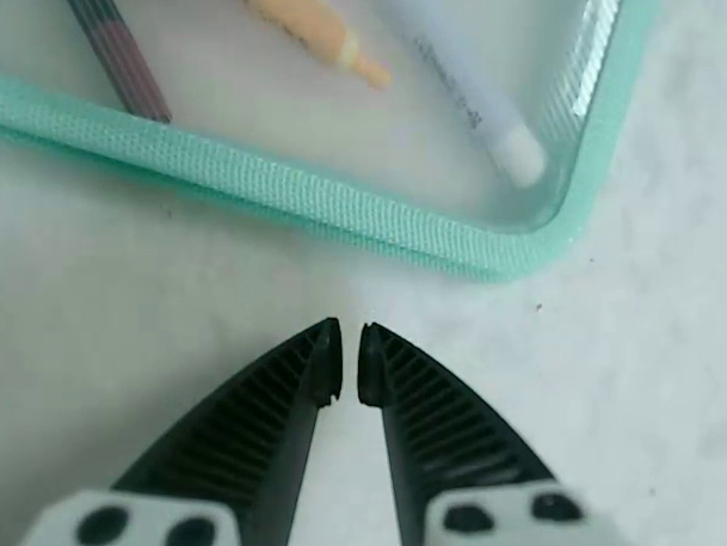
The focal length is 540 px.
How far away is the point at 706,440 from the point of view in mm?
190

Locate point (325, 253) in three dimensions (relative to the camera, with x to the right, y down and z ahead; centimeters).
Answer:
(-1.2, -0.6, 16.5)

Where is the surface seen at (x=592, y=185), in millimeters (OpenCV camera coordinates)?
(75, -28, 174)

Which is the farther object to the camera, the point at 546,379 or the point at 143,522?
the point at 546,379

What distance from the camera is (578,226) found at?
17.3 cm

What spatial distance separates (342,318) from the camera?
0.17m

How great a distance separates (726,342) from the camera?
0.631ft

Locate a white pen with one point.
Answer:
(463,96)

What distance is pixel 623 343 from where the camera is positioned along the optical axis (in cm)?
18.5

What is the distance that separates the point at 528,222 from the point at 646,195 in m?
0.05

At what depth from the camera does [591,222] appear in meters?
0.18

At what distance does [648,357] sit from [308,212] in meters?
0.13

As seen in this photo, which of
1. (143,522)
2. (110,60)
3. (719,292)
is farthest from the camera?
(719,292)

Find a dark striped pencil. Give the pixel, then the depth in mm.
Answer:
(117, 55), 149 mm

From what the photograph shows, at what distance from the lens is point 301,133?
160 millimetres

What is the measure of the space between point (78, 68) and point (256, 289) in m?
0.08

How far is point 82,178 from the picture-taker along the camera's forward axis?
157 mm

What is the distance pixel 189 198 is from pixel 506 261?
0.10 metres
